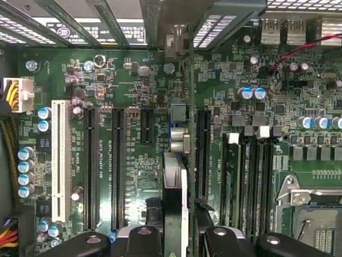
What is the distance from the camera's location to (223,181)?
0.23m

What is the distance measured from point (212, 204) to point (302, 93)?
10.6 centimetres

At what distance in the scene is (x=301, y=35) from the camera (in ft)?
0.67

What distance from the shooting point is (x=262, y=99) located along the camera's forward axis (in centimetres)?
22.4

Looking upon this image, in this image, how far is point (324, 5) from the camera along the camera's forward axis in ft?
0.57

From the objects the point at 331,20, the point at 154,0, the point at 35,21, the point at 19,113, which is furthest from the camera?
the point at 19,113

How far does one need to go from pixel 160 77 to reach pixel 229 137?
6.5 centimetres

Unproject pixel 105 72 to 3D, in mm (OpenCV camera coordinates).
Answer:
(-47, -41, 217)

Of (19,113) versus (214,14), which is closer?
(214,14)

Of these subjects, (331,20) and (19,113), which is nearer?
(331,20)

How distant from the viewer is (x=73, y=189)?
221mm

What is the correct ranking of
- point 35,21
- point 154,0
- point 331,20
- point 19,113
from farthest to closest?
point 19,113 > point 331,20 > point 35,21 > point 154,0

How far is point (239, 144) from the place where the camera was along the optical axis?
0.20 meters

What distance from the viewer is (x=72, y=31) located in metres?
0.17

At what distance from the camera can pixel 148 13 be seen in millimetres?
129

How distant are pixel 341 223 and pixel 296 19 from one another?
0.16 metres

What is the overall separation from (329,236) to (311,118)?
93 millimetres

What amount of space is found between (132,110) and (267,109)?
10.0 cm

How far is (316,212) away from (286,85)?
100 millimetres

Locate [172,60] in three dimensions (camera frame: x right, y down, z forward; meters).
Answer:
(0.001, -0.049, 0.212)

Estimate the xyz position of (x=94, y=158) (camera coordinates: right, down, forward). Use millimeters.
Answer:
(-56, 22, 221)

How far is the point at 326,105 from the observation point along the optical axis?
0.742 feet

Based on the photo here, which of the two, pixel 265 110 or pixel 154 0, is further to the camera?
pixel 265 110
